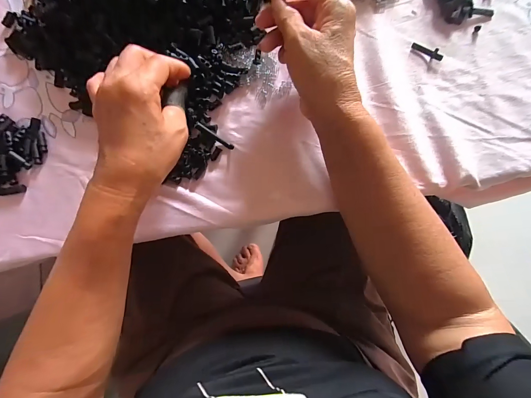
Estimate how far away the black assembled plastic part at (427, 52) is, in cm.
29.7
